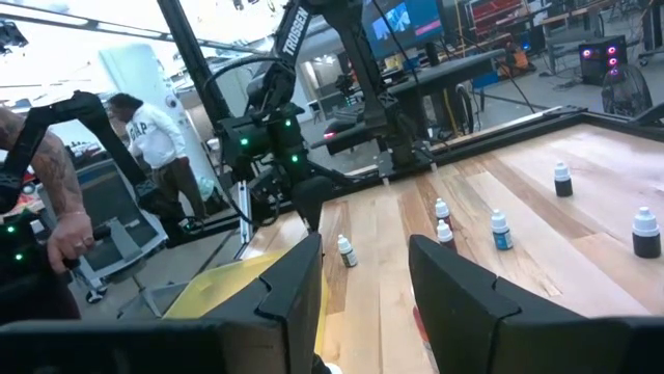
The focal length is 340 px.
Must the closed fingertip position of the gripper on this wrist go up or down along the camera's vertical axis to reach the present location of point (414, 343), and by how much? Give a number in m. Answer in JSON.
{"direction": "down", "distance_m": 0.129}

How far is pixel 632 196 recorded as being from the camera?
16.74 inches

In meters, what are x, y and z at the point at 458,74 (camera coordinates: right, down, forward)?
(0.474, -0.429, 1.261)

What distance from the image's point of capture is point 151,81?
10.652 feet

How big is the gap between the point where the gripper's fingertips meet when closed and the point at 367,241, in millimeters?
436

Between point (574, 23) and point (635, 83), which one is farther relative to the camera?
point (574, 23)

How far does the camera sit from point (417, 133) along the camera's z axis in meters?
0.738

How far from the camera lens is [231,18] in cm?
386.1

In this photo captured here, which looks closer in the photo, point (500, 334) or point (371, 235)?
point (500, 334)

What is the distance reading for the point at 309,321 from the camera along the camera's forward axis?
0.082m

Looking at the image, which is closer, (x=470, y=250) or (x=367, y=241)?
(x=470, y=250)

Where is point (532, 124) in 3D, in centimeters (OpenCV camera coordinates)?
(43.3, -13.8, 72.0)

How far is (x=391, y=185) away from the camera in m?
0.746

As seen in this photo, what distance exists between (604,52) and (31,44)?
5.343m

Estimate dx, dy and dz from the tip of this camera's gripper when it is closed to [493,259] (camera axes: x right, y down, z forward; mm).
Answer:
(182, 66, 290)

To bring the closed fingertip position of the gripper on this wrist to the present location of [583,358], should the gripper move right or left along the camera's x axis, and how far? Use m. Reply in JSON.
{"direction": "right", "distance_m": 0.020}

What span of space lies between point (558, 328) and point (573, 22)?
15.676 ft

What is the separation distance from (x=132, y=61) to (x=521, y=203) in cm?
360.4

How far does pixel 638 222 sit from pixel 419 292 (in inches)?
13.94

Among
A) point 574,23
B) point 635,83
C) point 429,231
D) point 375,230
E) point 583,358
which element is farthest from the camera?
point 574,23

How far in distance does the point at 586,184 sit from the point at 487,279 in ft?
1.764

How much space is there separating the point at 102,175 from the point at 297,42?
129.7 cm

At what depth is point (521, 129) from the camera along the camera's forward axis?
0.726 meters

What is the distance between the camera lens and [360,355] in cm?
32.4

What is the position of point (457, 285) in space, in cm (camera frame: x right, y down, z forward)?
(2.7, 2.1, 7.1)

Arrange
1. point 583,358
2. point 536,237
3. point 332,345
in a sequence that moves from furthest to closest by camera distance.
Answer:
1. point 536,237
2. point 332,345
3. point 583,358

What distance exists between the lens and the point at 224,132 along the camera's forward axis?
51.0cm
